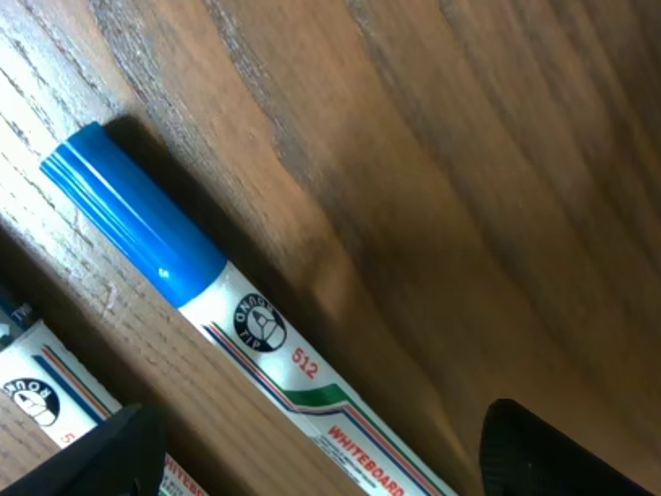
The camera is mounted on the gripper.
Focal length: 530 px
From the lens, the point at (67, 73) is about 10.3 centimeters away.
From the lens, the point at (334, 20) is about 10.4 centimeters away.
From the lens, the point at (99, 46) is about 10.1 centimeters away.
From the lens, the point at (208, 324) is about 10.7 centimeters away.
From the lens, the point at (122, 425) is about 7.9 centimeters away.
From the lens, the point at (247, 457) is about 13.8 centimeters away.
